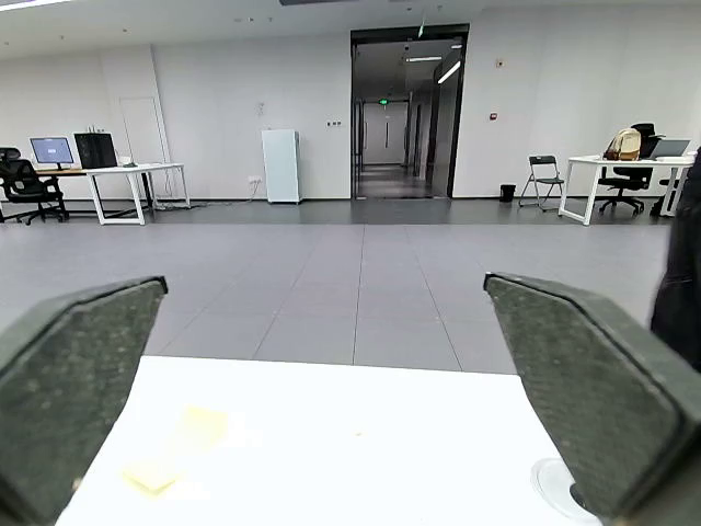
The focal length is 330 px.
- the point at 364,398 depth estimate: 352 mm
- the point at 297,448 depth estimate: 296 mm
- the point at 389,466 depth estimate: 278 mm
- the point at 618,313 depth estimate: 61 mm
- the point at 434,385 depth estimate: 372 mm
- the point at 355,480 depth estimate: 267 mm
